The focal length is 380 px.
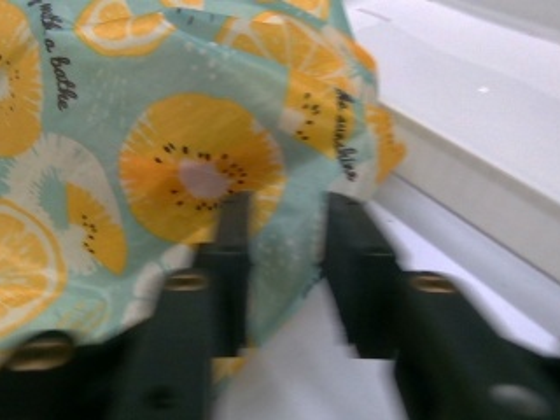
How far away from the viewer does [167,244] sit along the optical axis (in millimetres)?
140

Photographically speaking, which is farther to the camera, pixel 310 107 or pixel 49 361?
pixel 310 107

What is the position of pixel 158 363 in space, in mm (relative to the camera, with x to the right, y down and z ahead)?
(-16, 20, 50)

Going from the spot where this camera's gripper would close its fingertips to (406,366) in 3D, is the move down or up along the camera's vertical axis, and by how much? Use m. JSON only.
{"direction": "down", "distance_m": 0.021}

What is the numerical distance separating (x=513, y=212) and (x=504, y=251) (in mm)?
23

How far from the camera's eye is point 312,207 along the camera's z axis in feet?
0.38

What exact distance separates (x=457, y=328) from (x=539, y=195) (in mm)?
109

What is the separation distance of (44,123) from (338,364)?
14.0 cm

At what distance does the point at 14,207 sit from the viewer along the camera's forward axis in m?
0.15

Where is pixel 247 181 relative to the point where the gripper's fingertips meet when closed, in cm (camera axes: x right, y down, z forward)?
(-1.2, -1.6, 1.4)

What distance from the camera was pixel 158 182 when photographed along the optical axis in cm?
13.2

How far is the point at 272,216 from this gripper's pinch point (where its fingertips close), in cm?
0.7

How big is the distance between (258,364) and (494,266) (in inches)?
4.21

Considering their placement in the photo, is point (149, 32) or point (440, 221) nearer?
point (149, 32)

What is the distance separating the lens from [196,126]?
131 mm

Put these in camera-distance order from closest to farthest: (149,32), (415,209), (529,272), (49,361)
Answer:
(49,361)
(149,32)
(529,272)
(415,209)

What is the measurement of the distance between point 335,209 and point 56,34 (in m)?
0.11

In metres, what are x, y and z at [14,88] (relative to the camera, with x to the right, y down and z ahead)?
(-0.099, -0.046, 0.135)

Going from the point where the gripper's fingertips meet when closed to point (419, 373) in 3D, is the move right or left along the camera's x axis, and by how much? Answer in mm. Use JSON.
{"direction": "right", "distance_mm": 21}

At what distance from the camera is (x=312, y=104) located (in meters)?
0.12

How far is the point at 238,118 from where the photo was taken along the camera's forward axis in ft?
0.43

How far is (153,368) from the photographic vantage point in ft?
0.16

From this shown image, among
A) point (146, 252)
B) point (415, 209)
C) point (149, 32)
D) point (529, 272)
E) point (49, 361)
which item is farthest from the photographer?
point (415, 209)

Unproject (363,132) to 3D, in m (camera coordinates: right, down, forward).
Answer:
(0.026, -0.025, 0.124)

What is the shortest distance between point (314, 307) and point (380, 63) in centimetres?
18.6

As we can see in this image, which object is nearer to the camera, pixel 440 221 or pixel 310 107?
pixel 310 107

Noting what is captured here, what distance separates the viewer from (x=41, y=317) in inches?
4.99
